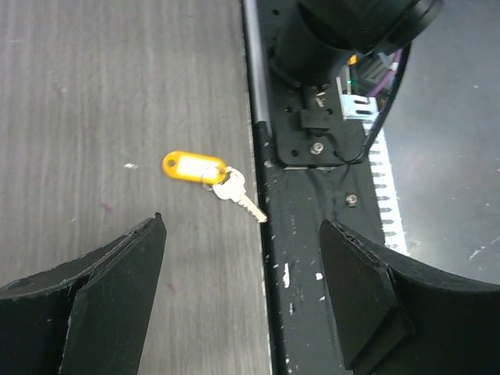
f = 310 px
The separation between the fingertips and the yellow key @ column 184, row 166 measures 10.2 cm.
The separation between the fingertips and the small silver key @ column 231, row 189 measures 9.4 cm.
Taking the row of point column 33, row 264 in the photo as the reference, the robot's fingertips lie above it.
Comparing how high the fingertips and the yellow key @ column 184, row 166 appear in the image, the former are lower.
